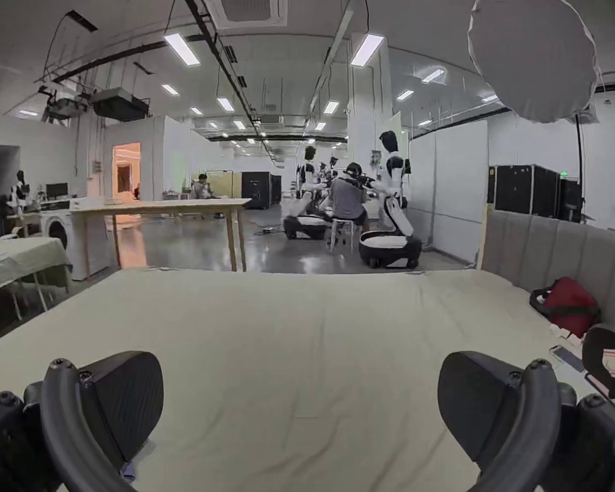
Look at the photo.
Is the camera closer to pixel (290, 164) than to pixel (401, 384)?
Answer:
No
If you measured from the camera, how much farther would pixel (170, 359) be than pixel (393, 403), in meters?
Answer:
0.10 metres
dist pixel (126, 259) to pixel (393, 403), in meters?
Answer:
3.68 metres
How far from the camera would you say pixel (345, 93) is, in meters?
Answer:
6.51 metres
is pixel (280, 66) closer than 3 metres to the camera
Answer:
No
